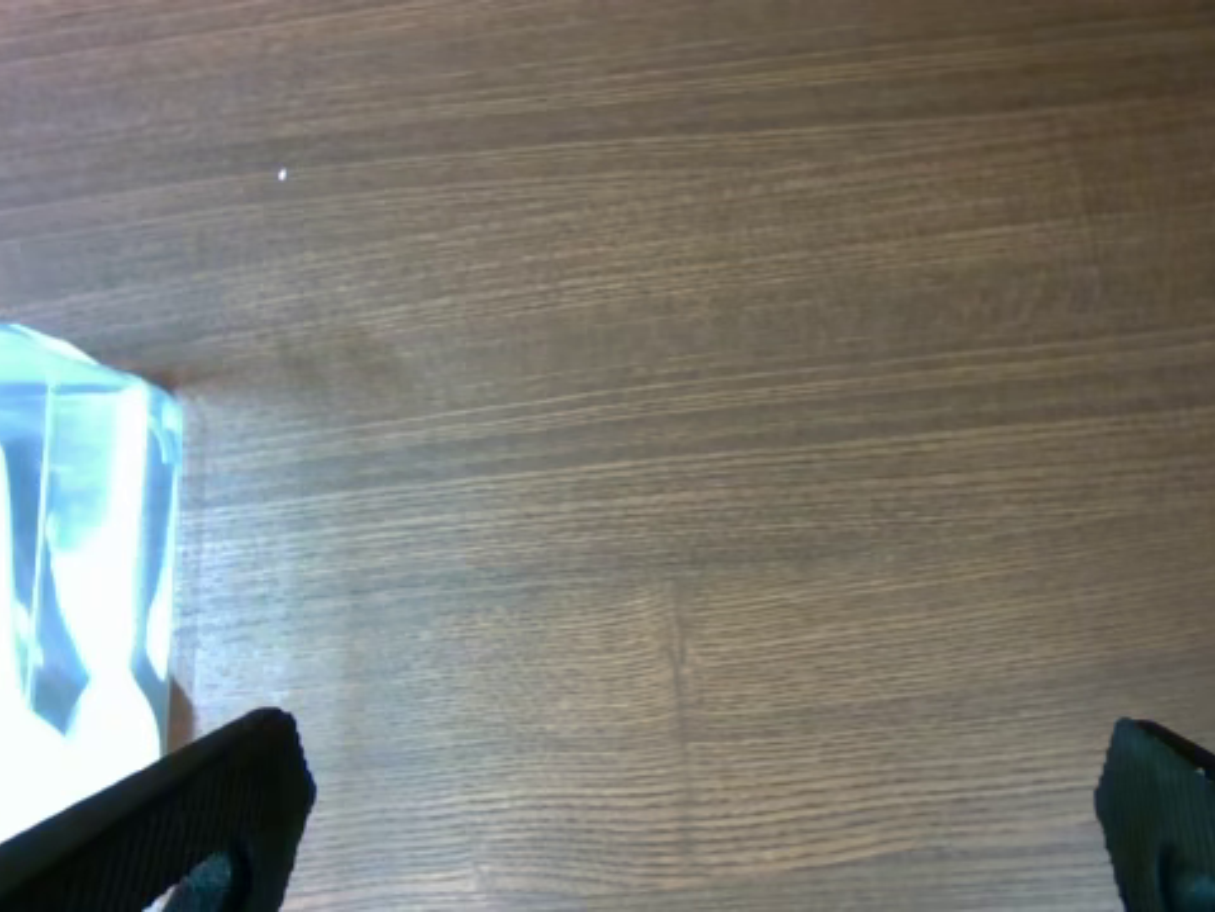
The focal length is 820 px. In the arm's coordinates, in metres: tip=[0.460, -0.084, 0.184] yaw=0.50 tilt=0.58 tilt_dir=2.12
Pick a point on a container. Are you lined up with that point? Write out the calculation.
Container: pixel (36, 431)
Going straight down, the gripper lands at: (720, 636)
Gap right in the picture: about -0.260 m
Gap up in the picture: about 0.073 m
Picture right, in the arm's axes = (cos(yaw), sin(yaw)) = (cos(0.50), sin(0.50)) = (0.878, 0.479)
Picture up, in the arm's axes = (-sin(yaw), cos(yaw)) = (-0.479, 0.878)
Move = gap right * picture right + gap up * picture up = -0.260 * (0.878, 0.479) + 0.073 * (-0.479, 0.878) = (-0.263, -0.060) m
New position = tip + move = (0.460, -0.084) + (-0.263, -0.060) = (0.197, -0.144) m
Distance to move = sqrt((-0.263)^2 + (-0.060)^2) = 0.270 m
Lined up (within 0.02 m)? 0.270 >= 0.02, so no
